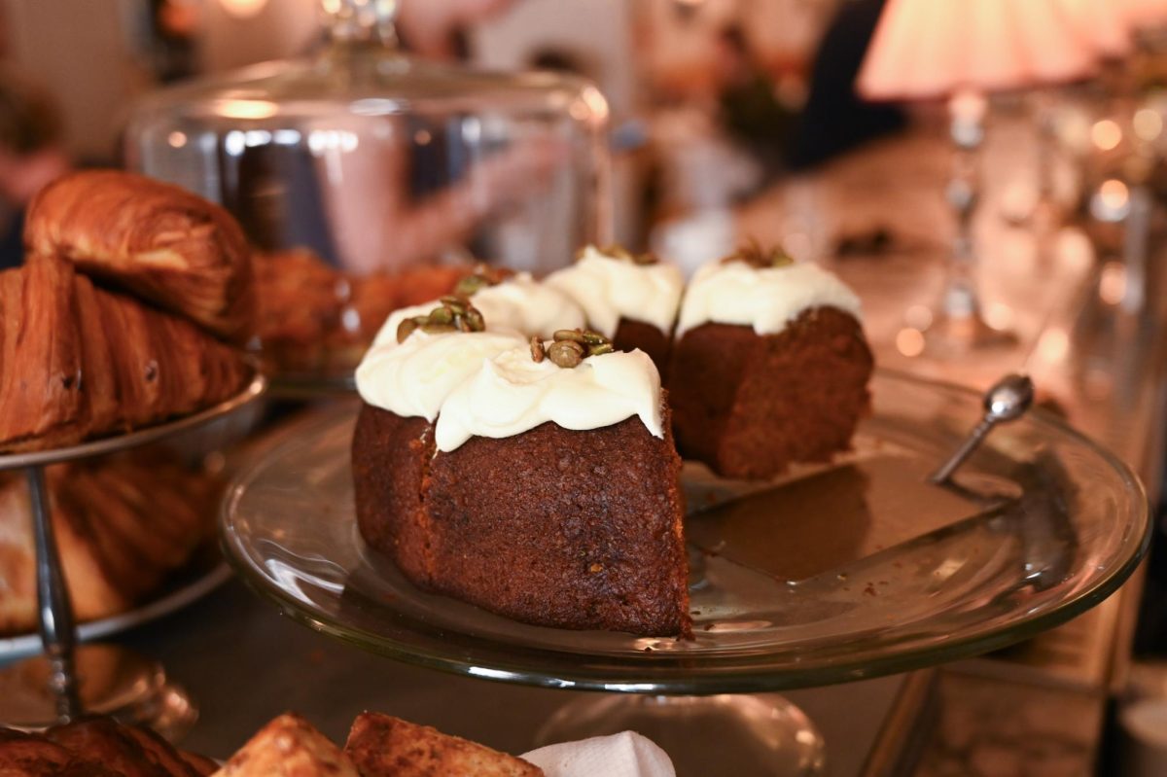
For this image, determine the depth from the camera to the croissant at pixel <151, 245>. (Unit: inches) Somewhere near 25 inches.
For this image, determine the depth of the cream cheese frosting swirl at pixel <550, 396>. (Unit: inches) Somewhere near 22 inches.
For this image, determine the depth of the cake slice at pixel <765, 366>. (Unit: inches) Somewhere near 28 inches.
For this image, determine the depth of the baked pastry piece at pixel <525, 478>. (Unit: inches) Somewhere near 23 inches.
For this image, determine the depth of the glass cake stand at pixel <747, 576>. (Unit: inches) Somewhere near 24 inches.
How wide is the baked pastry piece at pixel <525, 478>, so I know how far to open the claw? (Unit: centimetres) 10 centimetres
